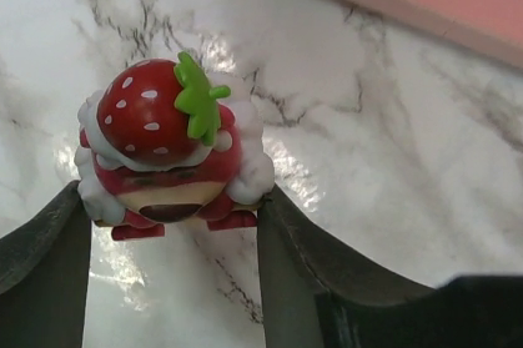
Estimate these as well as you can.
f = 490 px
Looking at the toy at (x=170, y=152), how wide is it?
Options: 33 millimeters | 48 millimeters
48 millimeters
